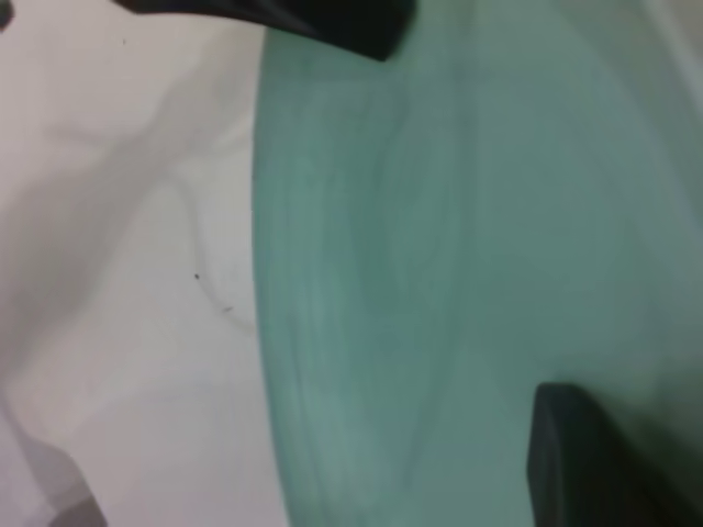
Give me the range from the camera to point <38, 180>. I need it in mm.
Close to 492 mm.
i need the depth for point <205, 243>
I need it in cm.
41.0 cm.
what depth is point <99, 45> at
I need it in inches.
Estimated at 19.9 in.
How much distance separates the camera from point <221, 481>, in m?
About 0.360 m.
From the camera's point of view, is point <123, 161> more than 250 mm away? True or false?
True.
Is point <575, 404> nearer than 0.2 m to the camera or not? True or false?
True.
